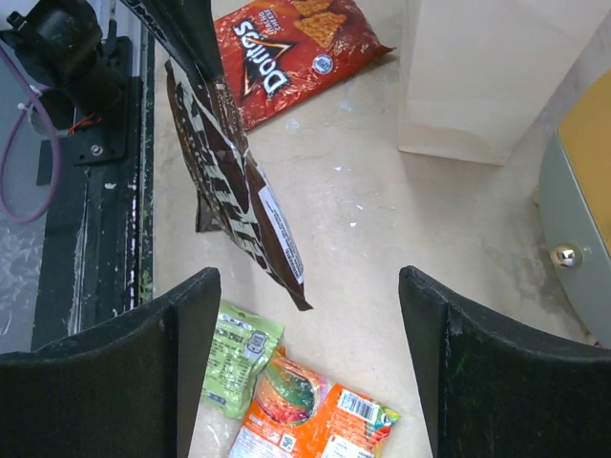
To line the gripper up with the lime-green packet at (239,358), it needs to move 71 millimetres to the left.
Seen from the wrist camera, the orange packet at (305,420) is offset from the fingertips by 4 millimetres to the left.
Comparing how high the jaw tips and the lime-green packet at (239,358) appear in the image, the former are higher.
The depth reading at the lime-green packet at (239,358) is 370 millimetres.
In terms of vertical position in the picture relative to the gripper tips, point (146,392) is further down.
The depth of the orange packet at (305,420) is 331 millimetres.
